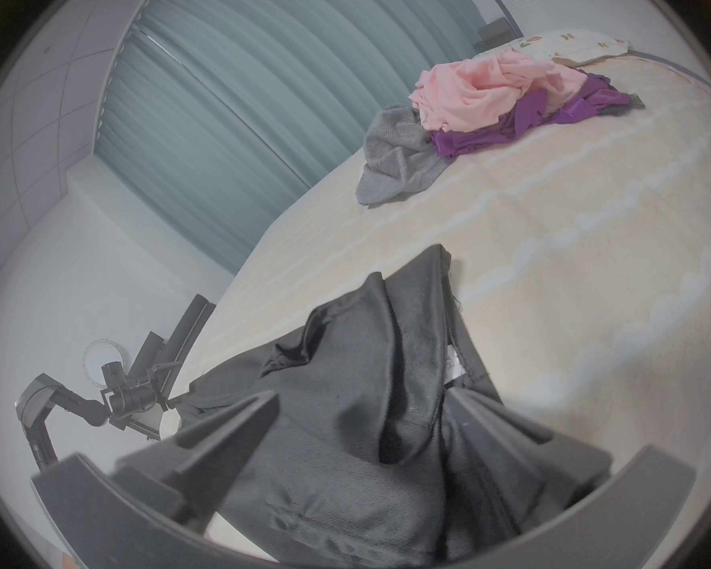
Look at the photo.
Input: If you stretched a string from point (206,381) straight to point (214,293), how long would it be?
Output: 225.6 centimetres
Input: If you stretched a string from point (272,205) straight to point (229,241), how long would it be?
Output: 77.0 centimetres
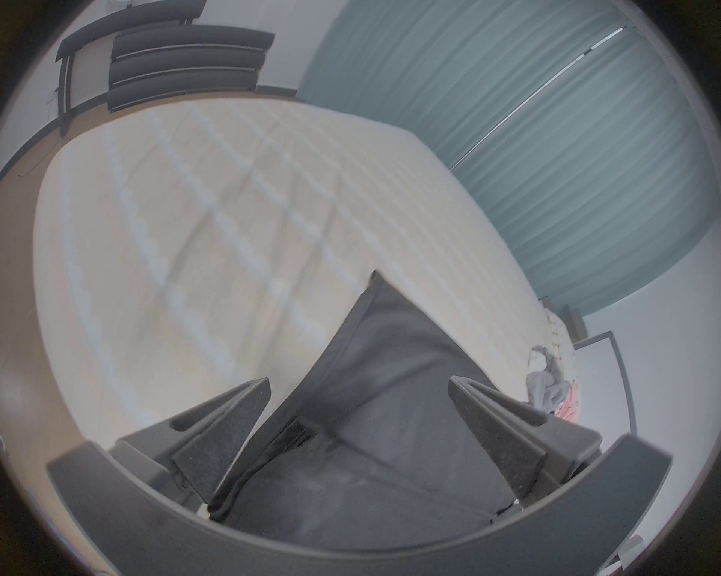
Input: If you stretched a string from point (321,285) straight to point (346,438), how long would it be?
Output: 15.3 centimetres
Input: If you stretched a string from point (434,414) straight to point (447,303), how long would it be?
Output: 18.7 centimetres
